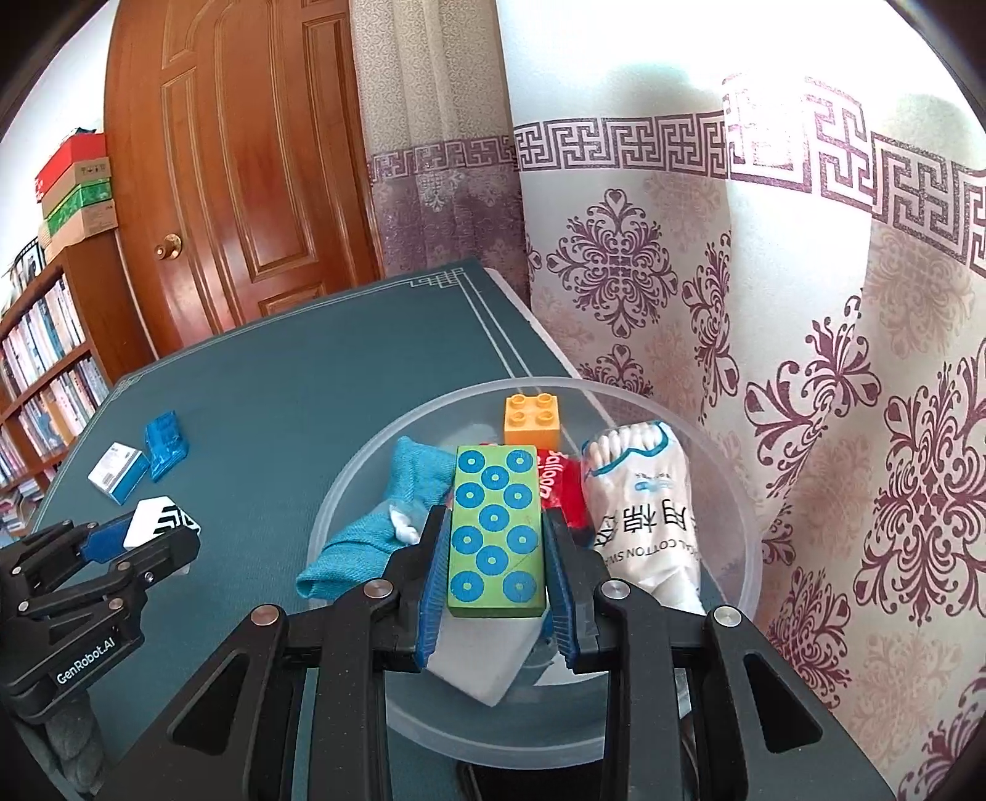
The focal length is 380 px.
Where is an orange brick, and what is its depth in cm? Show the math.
Pixel: (532, 421)
Endpoints: (504, 420), (559, 422)
Apparent size = √((559 − 504)² + (422 − 420)²) = 55 px
True size ≈ 3.1 cm
Depth = focal length × true size ÷ apparent size = 380 × 3.1 ÷ 55 = 21.4 cm
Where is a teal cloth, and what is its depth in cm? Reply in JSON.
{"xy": [354, 557], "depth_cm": 13.6}
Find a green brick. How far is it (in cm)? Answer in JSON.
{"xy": [494, 554], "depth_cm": 10.8}
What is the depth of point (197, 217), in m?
0.643
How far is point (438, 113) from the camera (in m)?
0.421
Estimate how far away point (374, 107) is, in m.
0.401
